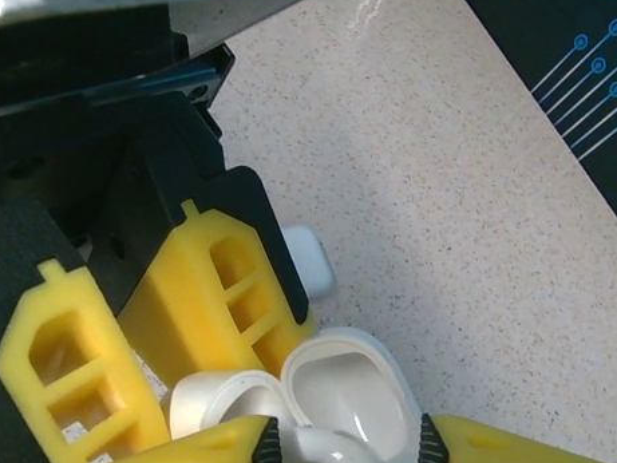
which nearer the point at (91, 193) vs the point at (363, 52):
the point at (91, 193)
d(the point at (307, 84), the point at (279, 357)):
44.6 centimeters
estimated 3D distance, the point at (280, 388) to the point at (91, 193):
5.9 centimeters
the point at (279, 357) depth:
12.0 centimeters
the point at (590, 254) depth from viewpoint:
55.5 centimeters
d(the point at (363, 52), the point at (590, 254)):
33.7 centimeters
